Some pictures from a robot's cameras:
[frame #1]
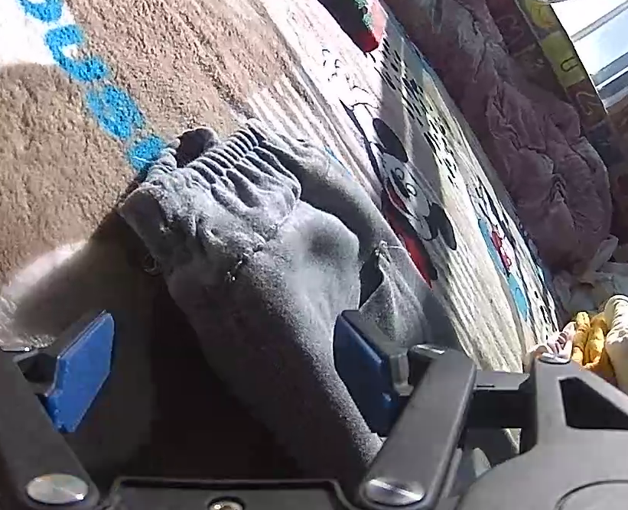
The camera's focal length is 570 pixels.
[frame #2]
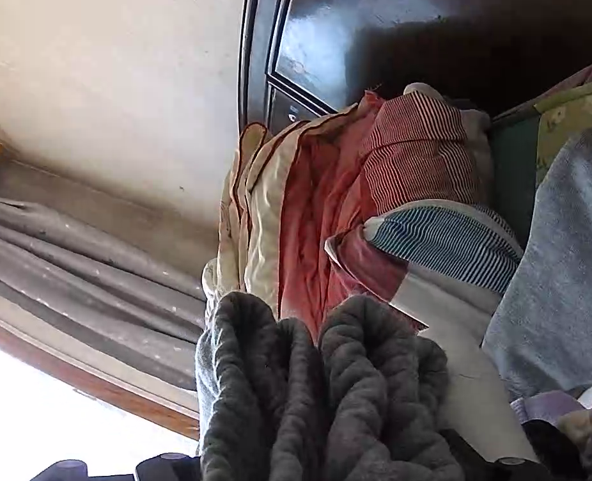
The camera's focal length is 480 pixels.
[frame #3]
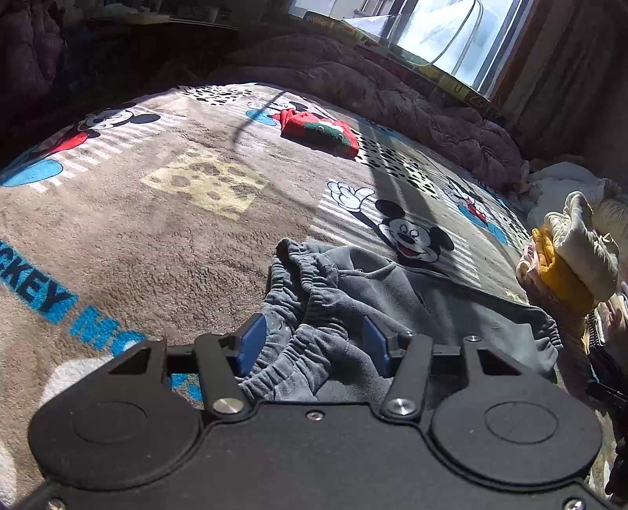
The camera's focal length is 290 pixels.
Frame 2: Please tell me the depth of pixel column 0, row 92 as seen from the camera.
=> around 138.1 centimetres
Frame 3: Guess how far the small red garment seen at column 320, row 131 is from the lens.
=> around 64.0 centimetres
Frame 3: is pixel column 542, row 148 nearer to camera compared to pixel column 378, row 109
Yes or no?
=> no
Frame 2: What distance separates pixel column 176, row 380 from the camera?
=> around 176.0 centimetres
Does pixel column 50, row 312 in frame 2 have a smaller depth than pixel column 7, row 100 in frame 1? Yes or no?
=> no
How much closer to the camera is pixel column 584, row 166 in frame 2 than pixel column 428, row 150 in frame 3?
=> 93.1 centimetres
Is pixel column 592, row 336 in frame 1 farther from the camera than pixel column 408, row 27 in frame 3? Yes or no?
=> no
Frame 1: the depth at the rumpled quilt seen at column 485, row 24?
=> around 158.6 centimetres
